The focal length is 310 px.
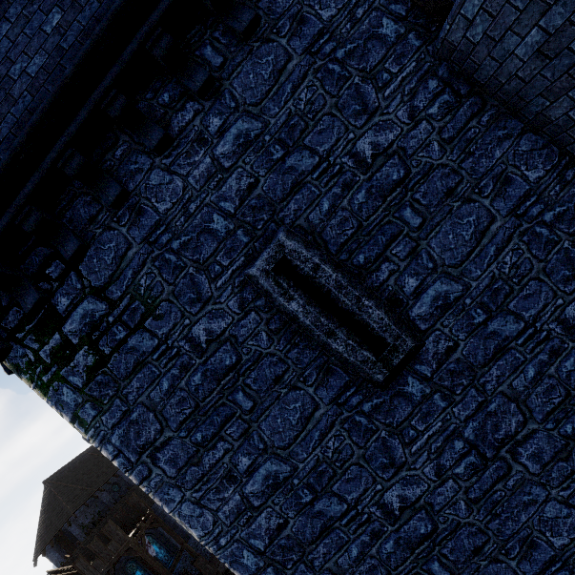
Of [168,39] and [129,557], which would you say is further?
[129,557]

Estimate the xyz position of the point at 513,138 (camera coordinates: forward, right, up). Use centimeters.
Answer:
(401, 300, 197)

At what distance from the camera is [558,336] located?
13.2 ft

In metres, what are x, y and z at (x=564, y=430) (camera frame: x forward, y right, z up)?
(4.05, 3.70, -1.91)

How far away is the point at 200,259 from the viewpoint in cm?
444

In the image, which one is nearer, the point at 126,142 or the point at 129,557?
the point at 126,142

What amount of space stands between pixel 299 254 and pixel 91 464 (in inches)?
1975

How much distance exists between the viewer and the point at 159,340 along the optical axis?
4.53 meters

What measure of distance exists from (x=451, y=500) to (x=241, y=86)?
21.3ft

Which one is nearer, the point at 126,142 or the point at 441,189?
the point at 441,189

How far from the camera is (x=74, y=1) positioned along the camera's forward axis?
4.01m

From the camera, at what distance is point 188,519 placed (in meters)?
4.64

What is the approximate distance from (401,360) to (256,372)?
79.5 inches

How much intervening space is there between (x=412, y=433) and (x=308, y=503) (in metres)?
1.80

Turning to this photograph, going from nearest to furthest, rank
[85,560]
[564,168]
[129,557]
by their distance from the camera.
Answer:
[564,168] → [85,560] → [129,557]

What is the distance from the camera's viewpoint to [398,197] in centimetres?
416

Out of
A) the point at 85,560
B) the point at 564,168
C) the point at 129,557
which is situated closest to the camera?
the point at 564,168

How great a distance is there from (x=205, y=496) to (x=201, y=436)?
0.90 m

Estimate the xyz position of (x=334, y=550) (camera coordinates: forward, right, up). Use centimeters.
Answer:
(437, 67, -377)

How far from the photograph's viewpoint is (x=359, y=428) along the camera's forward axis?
4.29 meters

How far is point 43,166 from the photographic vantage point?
4178 millimetres

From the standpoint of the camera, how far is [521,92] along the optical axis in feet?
12.1

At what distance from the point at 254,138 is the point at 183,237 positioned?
174 centimetres
